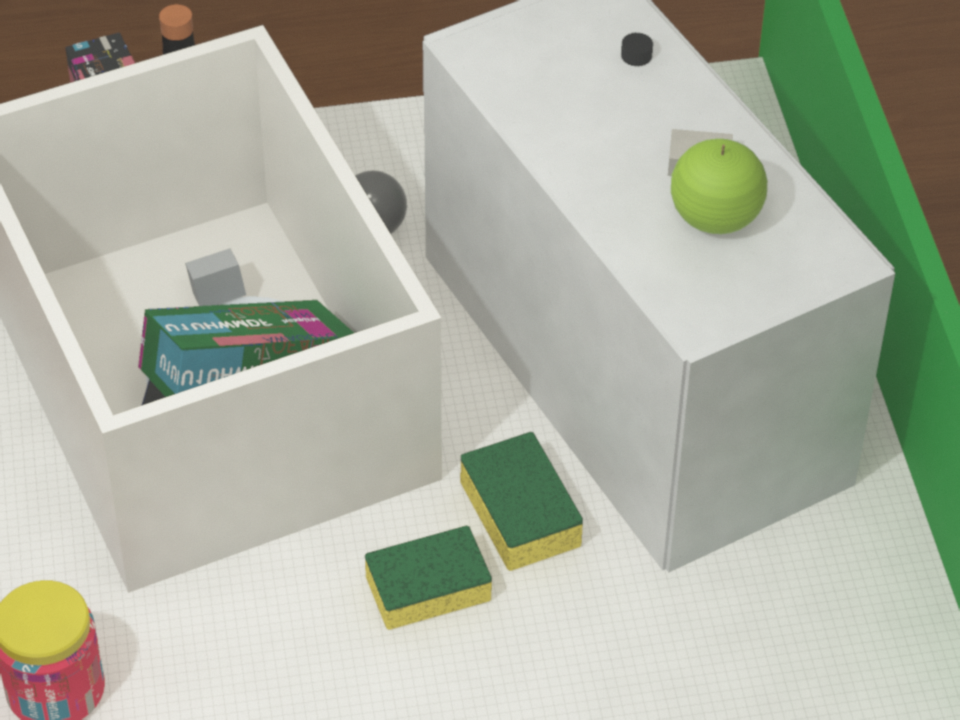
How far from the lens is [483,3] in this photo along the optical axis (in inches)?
157.25

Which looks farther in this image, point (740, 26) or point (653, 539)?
point (740, 26)

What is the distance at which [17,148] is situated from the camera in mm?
2397

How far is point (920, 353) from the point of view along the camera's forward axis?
2.300 m

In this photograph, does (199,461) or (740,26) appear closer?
(199,461)

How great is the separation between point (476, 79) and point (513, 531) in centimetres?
39.7

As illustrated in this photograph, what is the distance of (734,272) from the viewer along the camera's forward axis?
2157 millimetres

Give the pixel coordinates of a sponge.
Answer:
[521,501]

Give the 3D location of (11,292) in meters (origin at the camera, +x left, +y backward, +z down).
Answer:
(0.421, -2.361, -0.061)

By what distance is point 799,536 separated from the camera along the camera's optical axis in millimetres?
2332

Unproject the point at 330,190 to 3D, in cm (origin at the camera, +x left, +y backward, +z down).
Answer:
(13.4, -235.1, -15.2)

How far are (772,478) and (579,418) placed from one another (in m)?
0.184

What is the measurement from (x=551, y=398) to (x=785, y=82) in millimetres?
479

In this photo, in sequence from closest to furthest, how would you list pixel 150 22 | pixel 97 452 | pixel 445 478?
pixel 97 452 < pixel 445 478 < pixel 150 22

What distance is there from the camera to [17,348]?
2.451 m

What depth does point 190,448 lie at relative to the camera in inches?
85.93

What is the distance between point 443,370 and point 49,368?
1.245 ft

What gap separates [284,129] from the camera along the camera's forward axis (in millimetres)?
2434
